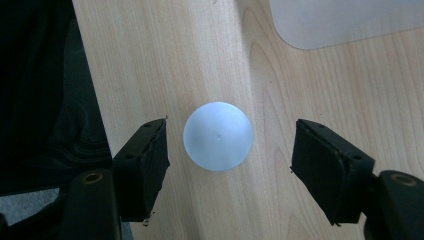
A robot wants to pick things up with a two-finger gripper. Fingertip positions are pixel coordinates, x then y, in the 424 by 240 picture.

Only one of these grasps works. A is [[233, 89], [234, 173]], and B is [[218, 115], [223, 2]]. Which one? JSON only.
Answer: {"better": "A", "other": "finger_hits_object"}

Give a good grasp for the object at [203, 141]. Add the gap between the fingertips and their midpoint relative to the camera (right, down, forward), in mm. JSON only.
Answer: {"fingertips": [[178, 156], [252, 107]], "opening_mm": 62, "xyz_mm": [3, 8, 153]}

